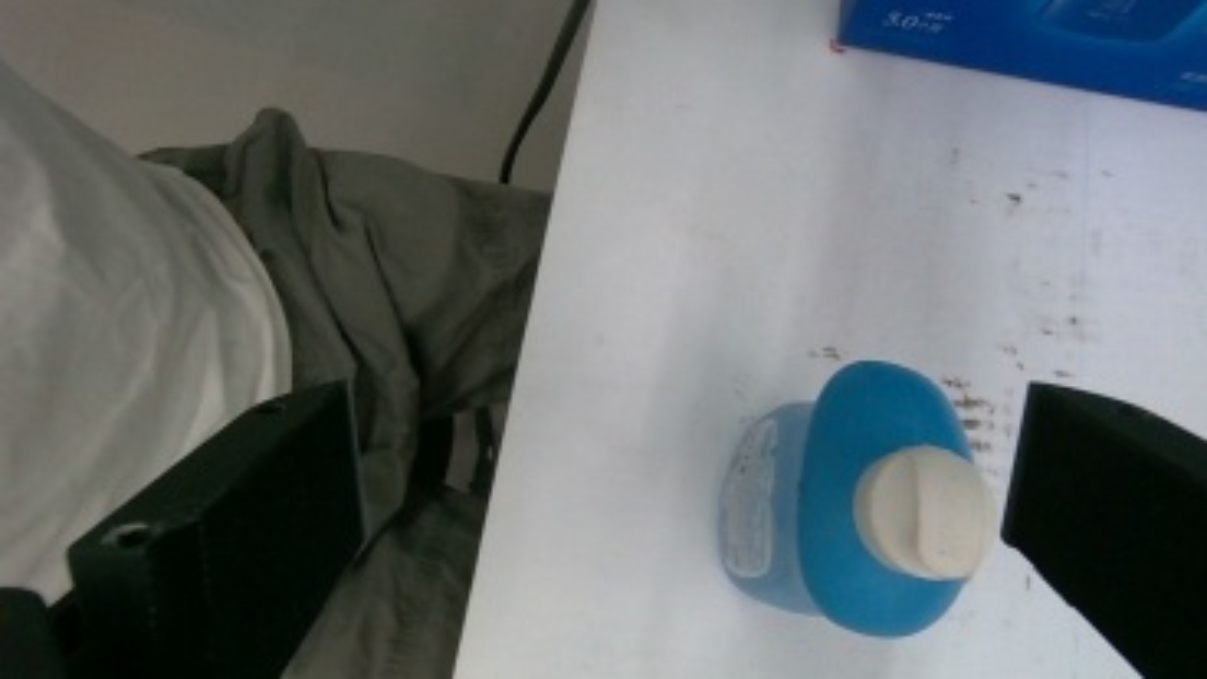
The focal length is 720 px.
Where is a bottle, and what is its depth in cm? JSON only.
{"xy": [860, 513], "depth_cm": 18.5}
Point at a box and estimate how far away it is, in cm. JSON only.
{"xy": [1179, 41], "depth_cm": 37.1}
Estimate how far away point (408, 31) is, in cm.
116.0
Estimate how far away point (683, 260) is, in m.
0.393
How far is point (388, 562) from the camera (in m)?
0.454
